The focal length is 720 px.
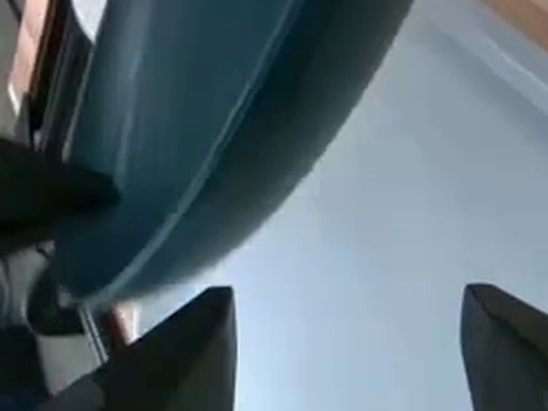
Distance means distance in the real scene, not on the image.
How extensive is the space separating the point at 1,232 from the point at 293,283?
214 mm

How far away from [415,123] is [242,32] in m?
0.14

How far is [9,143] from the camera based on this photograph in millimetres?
205

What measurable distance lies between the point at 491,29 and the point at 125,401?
0.22 m

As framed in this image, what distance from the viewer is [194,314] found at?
9.5cm

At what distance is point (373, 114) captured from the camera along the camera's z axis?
0.34m

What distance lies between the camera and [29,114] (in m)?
0.73

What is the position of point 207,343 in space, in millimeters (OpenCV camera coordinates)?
(-8, 16, 85)

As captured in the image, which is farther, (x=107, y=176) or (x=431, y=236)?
(x=431, y=236)

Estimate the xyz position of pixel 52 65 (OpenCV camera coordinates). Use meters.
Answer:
(-0.207, -0.131, 0.671)

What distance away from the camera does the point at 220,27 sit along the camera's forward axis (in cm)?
20.8

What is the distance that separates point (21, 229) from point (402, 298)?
18.2 centimetres

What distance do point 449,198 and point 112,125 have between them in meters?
0.15

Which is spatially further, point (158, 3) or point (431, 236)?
point (431, 236)

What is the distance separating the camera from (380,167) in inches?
13.30

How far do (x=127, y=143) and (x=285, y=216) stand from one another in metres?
0.19

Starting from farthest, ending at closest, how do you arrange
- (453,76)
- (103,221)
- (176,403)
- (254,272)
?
(254,272)
(453,76)
(103,221)
(176,403)

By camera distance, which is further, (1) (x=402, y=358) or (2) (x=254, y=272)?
(2) (x=254, y=272)

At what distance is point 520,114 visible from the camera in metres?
0.27

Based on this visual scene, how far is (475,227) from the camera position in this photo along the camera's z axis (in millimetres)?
293

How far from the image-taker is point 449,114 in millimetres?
301

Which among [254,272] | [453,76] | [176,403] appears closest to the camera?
[176,403]

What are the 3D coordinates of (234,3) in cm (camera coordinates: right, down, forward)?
(-1.1, -5.7, 20.3)
